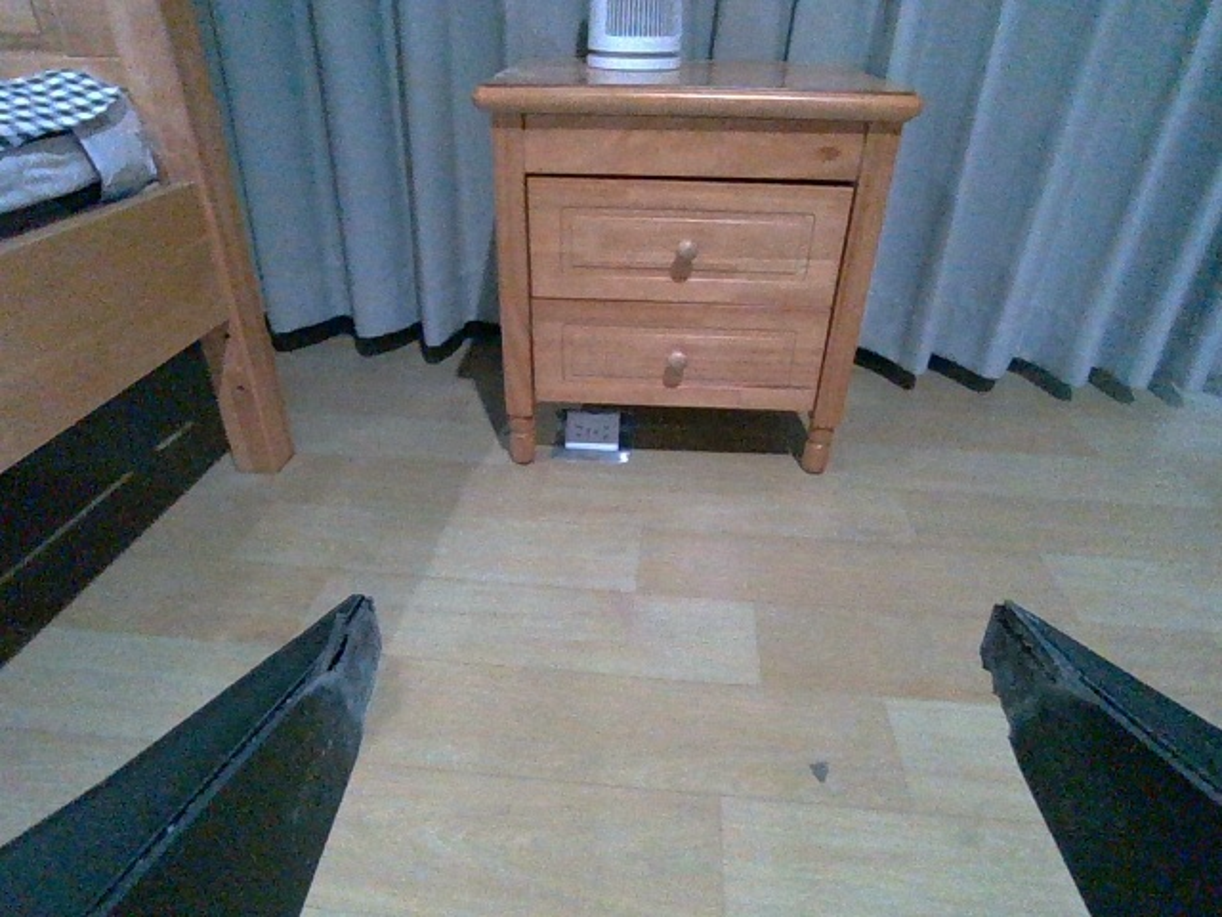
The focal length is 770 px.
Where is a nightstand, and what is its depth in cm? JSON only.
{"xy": [690, 211], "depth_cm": 91.2}
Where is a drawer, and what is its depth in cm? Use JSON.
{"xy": [652, 239], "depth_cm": 92.9}
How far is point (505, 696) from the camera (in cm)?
74.0
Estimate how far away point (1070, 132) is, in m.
1.091
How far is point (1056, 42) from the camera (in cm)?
105.2
